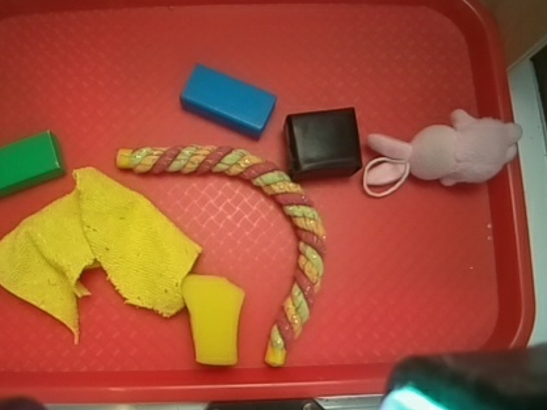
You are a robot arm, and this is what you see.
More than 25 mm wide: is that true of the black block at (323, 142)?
yes
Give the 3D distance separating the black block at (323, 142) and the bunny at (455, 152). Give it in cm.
8.8 cm
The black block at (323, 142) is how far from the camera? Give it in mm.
286 mm
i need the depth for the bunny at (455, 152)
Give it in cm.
28.1 cm
